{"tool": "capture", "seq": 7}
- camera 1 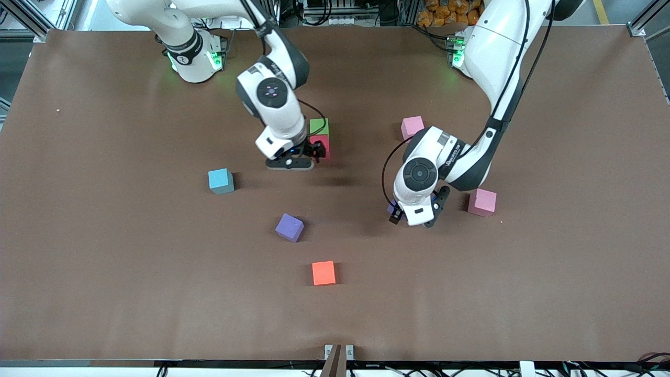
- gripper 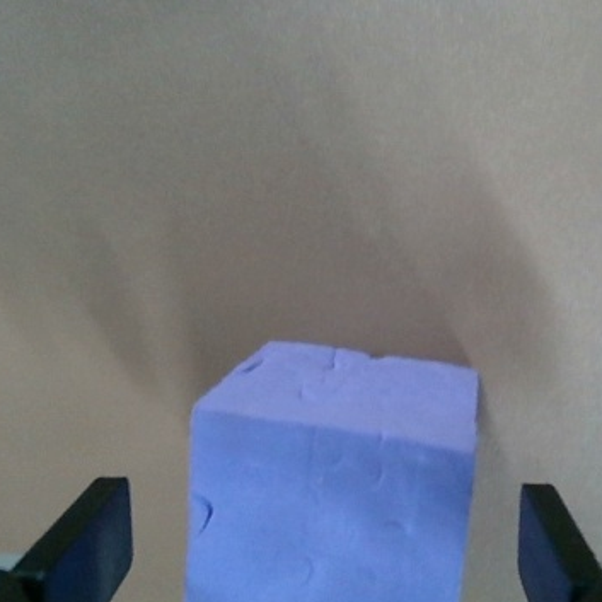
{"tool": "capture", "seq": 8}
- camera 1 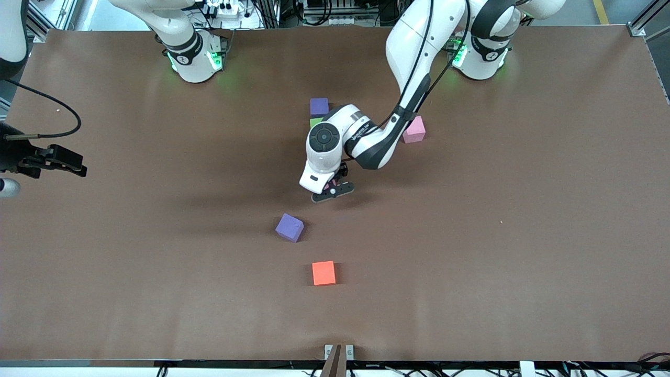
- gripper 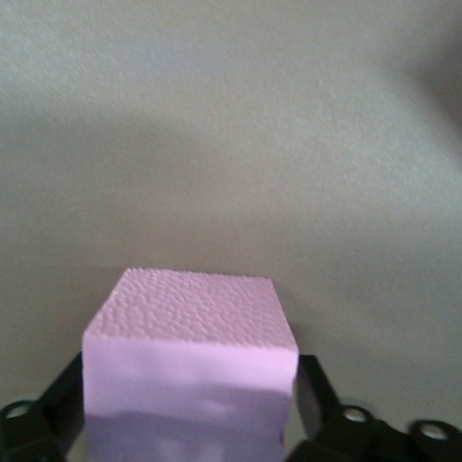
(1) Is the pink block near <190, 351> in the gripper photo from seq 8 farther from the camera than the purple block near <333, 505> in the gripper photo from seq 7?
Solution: Nope.
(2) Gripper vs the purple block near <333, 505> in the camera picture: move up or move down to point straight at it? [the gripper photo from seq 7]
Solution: up
